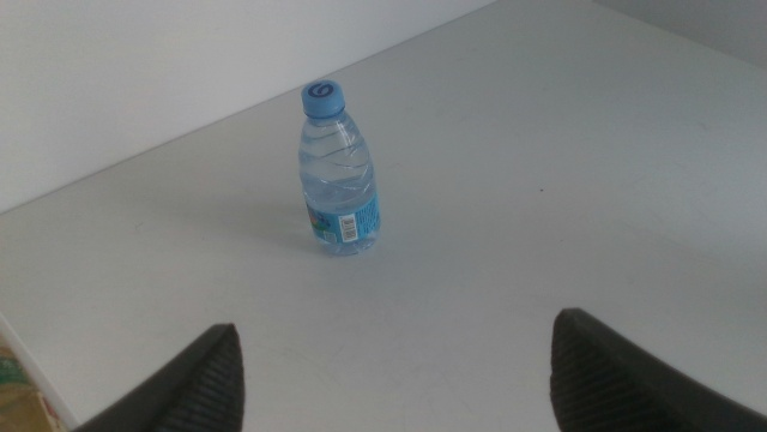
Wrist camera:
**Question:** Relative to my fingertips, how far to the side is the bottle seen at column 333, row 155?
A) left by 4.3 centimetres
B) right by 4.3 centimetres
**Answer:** A) left by 4.3 centimetres

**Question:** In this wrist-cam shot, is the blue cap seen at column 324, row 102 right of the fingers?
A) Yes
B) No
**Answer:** B) No

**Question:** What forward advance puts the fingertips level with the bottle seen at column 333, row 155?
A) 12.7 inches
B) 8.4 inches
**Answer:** A) 12.7 inches

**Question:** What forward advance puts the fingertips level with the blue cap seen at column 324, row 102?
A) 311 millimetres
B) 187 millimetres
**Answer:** A) 311 millimetres

